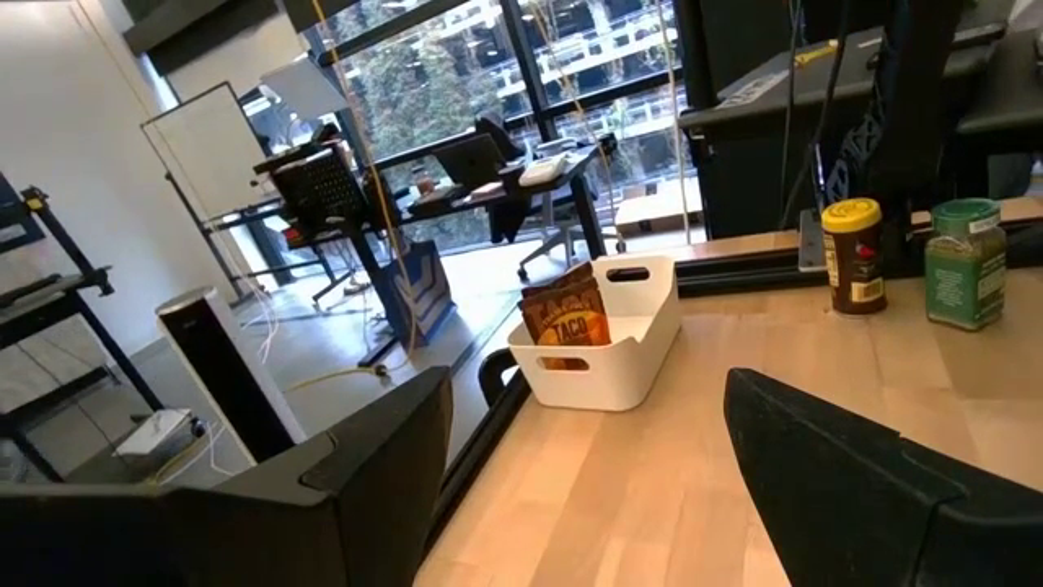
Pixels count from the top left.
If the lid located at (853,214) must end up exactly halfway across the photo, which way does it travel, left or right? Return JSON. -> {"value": "left"}
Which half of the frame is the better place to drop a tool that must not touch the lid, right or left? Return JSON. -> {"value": "left"}
